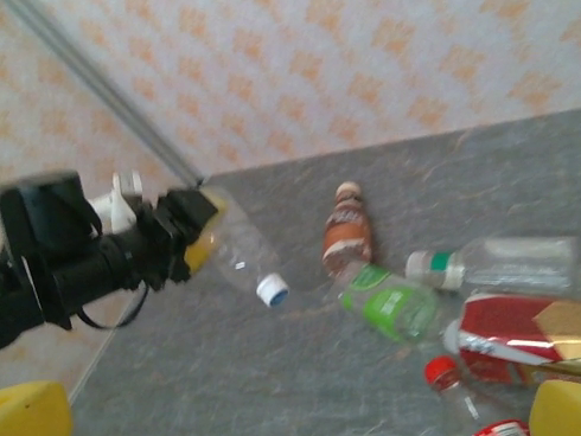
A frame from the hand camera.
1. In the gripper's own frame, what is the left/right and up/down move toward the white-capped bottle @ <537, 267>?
21 centimeters to the right and 13 centimeters down.
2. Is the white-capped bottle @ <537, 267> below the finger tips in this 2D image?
No.
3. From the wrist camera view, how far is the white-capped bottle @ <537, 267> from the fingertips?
37 centimeters.
